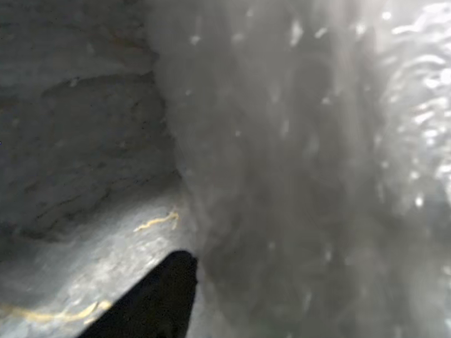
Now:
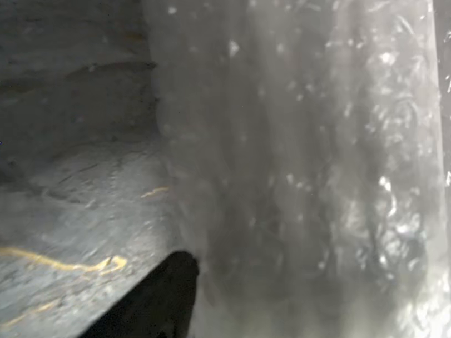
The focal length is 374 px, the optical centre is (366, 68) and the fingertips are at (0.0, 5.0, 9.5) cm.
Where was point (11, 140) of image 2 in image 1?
out of view
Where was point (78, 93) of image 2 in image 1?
[57, 113]
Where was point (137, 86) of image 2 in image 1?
[128, 102]
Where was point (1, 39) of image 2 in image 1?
out of view
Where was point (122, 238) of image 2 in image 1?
[111, 280]
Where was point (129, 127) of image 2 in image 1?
[119, 151]
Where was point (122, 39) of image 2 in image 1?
[110, 47]
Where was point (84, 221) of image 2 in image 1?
[65, 263]
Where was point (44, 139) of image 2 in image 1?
[14, 168]
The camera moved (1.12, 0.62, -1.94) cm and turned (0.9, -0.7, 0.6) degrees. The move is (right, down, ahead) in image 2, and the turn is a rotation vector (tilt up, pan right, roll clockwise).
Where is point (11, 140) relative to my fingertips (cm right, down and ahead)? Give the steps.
Match in image 1: out of view, so can't triangulate
Depth ≈ 11.4 cm
Right of the camera = (x − centre x) × depth ÷ focal length = (11 − 366) × 11.4 ÷ 374 = -10.8 cm
Down from the camera = (y − centre y) × depth ÷ focal length = (140 − 68) × 11.4 ÷ 374 = 2.2 cm
From the fingertips = (right, down, depth) − fingertips = (-10.8, 2.2, 11.4) − (0.0, 5.0, 9.5) = (-10.8, -2.8, 1.9) cm
Between the fingers? no
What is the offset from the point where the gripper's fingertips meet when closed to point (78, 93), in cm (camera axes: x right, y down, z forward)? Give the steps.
Match in image 1: (57, 113)
Lens distortion: small
Corrected for the turn = (57, 113) rotated by (-0.9, 0.7, -0.6) degrees = (64, 122)
Parallax in y = 122 − 93 = 29 px
Pixels from centre = 122 − 68 = 54 px
Depth = (focal length × move down − pixels from centre × move ahead) ÷ parallax = (374 × 0.62 − 54 × (-1.94)) ÷ 29 = (231.88 − (-104.76)) ÷ 29 = 336.64 ÷ 29 = 11.6 cm
Right of the camera = (x − centre x) × depth ÷ focal length = (78 − 366) × 11.6 ÷ 374 = -8.9 cm
Down from the camera = (y − centre y) × depth ÷ focal length = (93 − 68) × 11.6 ÷ 374 = 0.8 cm
From the fingertips = (right, down, depth) − fingertips = (-8.9, 0.8, 11.6) − (0.0, 5.0, 9.5) = (-8.9, -4.2, 2.1) cm
Between the fingers? no
